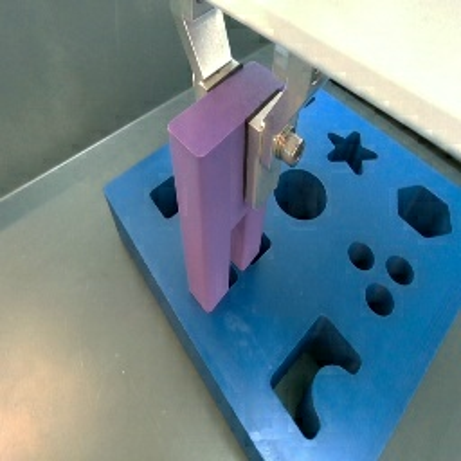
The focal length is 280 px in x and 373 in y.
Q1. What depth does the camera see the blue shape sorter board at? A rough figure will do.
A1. 20 cm.

